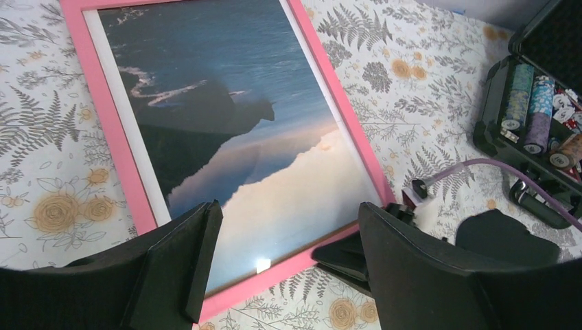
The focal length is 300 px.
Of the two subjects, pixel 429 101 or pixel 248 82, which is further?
pixel 429 101

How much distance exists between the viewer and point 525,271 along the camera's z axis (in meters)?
0.044

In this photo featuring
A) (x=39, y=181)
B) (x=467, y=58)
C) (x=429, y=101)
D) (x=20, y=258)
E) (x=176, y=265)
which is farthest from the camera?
(x=467, y=58)

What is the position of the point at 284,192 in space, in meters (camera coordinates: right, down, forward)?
(-0.011, 0.032, 0.403)

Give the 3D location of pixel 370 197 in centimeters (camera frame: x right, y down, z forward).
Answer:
(11.6, 4.4, 43.9)

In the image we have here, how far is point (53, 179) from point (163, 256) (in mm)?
340

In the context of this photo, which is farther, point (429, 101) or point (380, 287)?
point (429, 101)

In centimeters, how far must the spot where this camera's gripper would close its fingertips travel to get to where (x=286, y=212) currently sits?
25.1

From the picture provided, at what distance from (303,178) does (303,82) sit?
0.153 metres

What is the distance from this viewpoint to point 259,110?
424 millimetres

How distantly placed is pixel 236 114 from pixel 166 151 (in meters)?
0.105

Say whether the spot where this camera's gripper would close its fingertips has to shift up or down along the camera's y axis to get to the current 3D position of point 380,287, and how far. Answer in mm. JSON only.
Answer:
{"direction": "down", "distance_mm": 27}

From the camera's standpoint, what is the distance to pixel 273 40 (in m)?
0.464

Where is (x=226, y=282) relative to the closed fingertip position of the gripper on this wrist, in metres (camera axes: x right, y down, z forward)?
(-0.077, 0.118, 0.203)

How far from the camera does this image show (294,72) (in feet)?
1.509

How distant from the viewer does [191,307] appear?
0.358ft

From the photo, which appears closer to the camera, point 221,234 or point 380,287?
point 380,287

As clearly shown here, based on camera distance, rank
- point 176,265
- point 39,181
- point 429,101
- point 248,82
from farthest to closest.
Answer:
1. point 429,101
2. point 248,82
3. point 39,181
4. point 176,265

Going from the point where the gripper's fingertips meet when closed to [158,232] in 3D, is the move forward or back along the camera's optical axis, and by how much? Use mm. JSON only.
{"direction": "back", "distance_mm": 50}

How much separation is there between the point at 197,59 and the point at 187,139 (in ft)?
0.399

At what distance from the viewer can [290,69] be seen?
46.0cm

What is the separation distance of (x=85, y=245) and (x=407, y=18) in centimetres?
65.5

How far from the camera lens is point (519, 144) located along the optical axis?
506mm

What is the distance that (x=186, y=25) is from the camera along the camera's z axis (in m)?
0.427

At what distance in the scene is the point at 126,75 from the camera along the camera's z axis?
0.381 m

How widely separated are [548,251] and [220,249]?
0.315 meters

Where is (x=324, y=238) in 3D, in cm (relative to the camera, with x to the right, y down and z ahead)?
(4.4, 9.5, 40.2)
